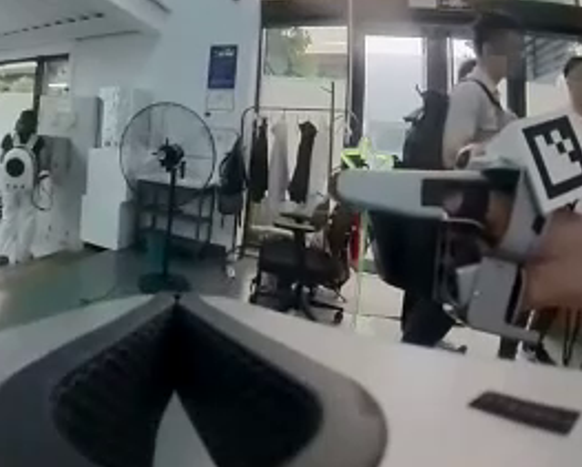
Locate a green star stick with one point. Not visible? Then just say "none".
none

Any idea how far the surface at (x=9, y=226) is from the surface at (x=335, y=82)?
~11.6 feet

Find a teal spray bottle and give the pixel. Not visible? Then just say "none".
none

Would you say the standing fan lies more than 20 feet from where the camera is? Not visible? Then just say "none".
No.

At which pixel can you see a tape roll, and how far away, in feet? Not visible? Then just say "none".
none

